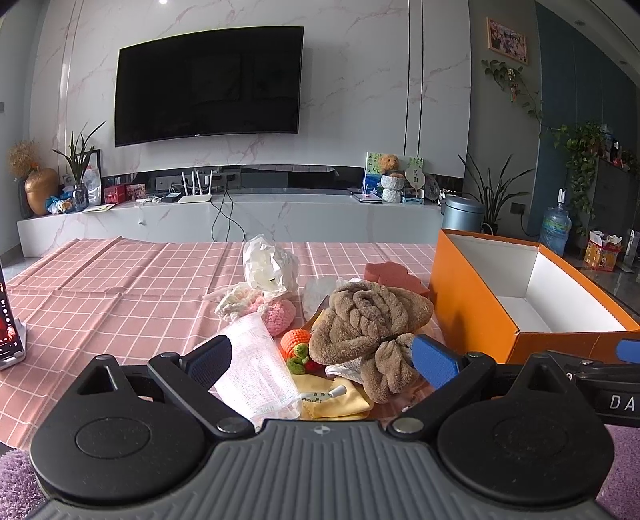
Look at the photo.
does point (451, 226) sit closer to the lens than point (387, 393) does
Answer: no
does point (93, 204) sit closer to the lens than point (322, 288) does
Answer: no
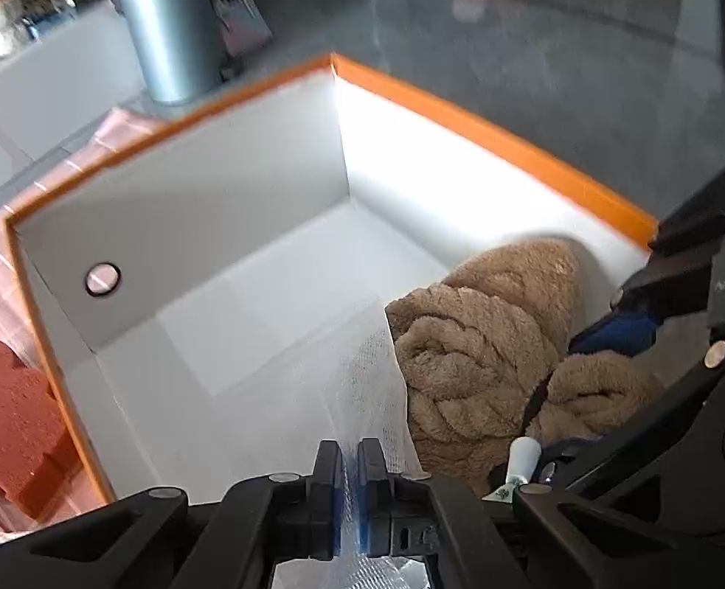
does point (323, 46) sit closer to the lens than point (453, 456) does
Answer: no
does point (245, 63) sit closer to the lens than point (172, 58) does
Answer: no
